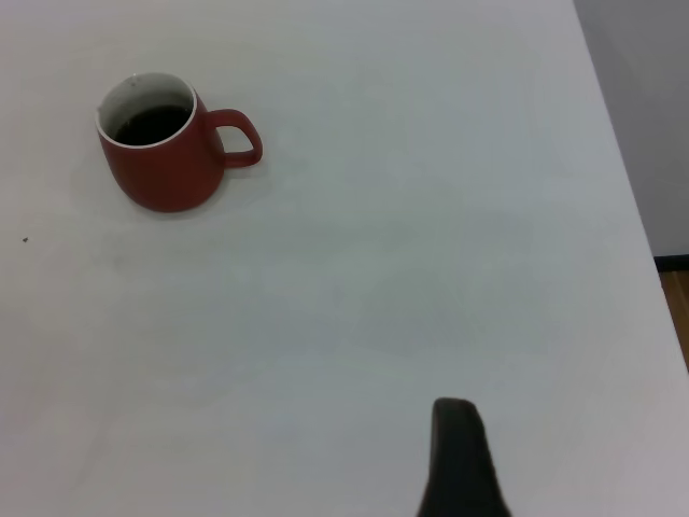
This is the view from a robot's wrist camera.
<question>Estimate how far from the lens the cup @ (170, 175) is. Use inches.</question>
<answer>roughly 20.7 inches</answer>
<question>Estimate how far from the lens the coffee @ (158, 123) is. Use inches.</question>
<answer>roughly 22.4 inches</answer>
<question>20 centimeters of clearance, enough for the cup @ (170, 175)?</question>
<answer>yes</answer>
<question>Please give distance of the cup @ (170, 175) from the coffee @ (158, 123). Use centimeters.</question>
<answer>roughly 7.0 centimeters</answer>
